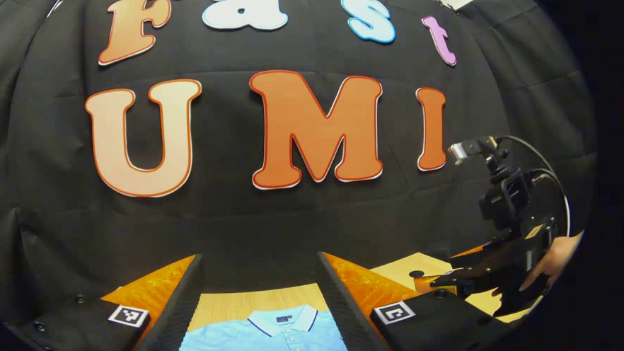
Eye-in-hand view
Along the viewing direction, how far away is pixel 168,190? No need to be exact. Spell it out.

Four hundred seventy-four millimetres.

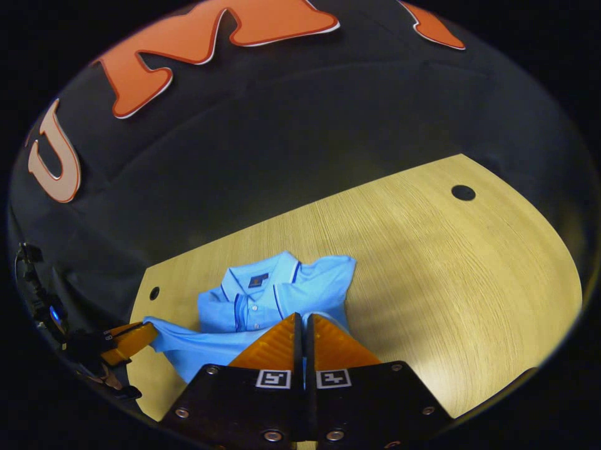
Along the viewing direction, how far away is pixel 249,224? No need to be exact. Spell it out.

Four hundred seventy-six millimetres.

